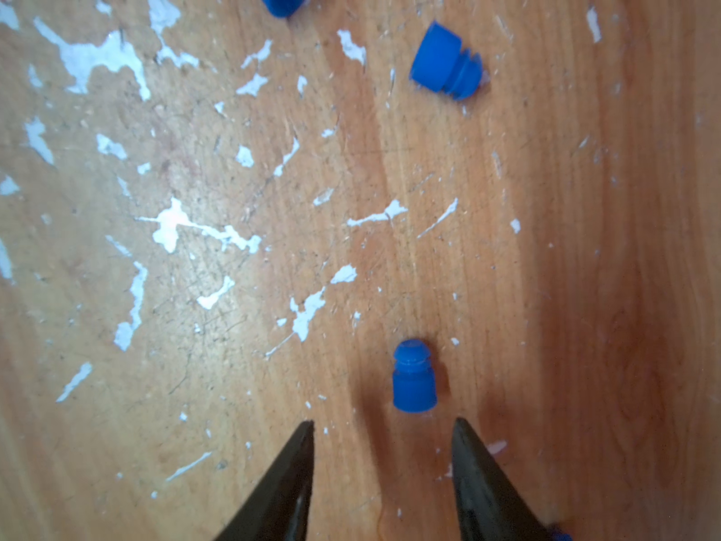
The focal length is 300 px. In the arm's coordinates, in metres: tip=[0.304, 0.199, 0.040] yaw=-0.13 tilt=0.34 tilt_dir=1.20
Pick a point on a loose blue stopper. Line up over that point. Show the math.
Loose blue stopper: pixel (414, 377)
Going straight down, the gripper lands at: (380, 389)
Offset right in the image ≈ 0.011 m
Offset up in the image ≈ 0.011 m
Image right, in the arm's axes = (cos(yaw), sin(yaw)) = (cos(-0.13), sin(-0.13)) = (0.992, -0.130)
Image up, in the arm's axes = (-sin(yaw), cos(yaw)) = (0.130, 0.992)
Move = offset right × image right + offset up × image up = 0.011 × (0.992, -0.130) + 0.011 × (0.130, 0.992) = (0.012, 0.009) m
Target = tip + move = (0.304, 0.199) + (0.012, 0.009) = (0.316, 0.208) m
Length of the move = √(0.012² + 0.009²) = 0.015 m
Already lined up (within 0.02 m)? 0.015 < 0.02, so yes
